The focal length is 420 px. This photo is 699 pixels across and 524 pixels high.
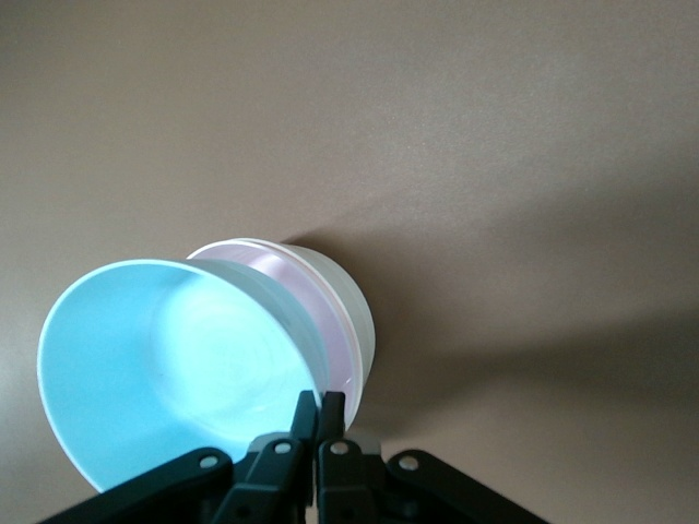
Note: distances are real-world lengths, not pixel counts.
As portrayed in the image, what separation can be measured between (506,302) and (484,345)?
1.00 inches

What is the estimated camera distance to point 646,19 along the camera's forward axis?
0.165 metres

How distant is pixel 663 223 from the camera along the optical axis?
0.174 m

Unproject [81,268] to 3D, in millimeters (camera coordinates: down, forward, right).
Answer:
(4, 344, -222)

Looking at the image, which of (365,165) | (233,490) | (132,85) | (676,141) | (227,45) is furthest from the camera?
(132,85)

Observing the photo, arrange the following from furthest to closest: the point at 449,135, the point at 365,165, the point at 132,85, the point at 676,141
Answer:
the point at 132,85, the point at 365,165, the point at 449,135, the point at 676,141

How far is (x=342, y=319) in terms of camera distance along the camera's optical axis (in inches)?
8.25

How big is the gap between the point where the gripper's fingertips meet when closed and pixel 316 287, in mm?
70

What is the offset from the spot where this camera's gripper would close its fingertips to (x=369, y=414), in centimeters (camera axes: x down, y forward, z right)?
(3.0, 8.8, 2.1)

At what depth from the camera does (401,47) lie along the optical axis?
0.207 m

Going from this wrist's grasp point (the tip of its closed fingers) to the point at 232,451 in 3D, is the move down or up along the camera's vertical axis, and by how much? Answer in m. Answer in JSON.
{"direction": "down", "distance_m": 0.028}

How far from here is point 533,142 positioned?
7.46 inches

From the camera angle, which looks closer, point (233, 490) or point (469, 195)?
point (233, 490)

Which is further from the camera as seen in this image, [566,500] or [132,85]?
[132,85]

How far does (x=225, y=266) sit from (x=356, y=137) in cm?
10.8

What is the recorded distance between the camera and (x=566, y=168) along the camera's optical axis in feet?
0.610

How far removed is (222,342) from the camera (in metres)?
0.191

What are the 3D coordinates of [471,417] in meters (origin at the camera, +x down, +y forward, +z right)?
(0.082, 0.225, 0.063)

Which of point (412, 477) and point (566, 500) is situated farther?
point (566, 500)

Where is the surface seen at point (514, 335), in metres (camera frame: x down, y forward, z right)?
(0.036, 0.208, 0.080)

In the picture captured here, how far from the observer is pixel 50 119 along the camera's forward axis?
1.075ft

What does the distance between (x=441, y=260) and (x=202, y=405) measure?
0.136m

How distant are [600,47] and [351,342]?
167 millimetres

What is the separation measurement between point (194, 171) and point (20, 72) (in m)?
0.194

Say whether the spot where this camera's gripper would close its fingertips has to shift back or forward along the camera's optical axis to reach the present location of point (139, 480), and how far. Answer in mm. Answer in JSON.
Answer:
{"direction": "back", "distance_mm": 61}

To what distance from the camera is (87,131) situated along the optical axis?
312 mm

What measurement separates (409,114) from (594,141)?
3.34 inches
